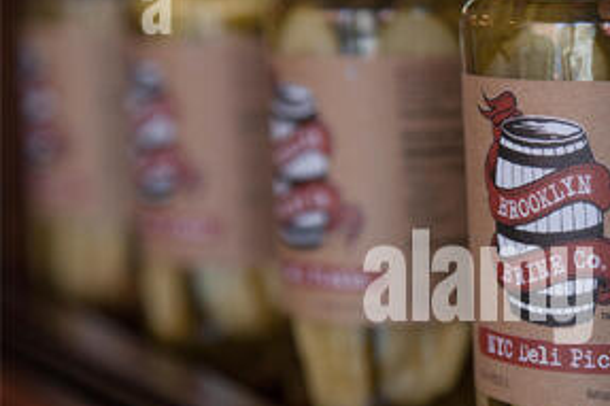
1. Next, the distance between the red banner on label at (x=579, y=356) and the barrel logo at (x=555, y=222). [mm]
37mm.
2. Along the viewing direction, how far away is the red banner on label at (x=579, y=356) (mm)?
554mm.
